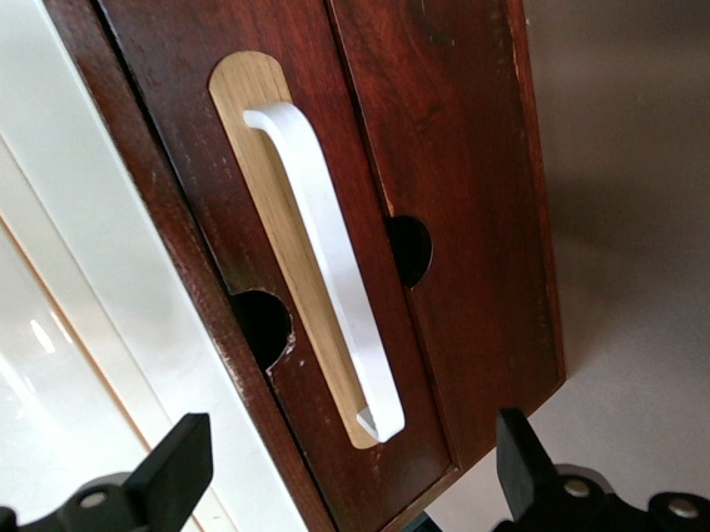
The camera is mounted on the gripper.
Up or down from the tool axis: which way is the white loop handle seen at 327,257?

up

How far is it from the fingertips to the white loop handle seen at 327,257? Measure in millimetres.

53

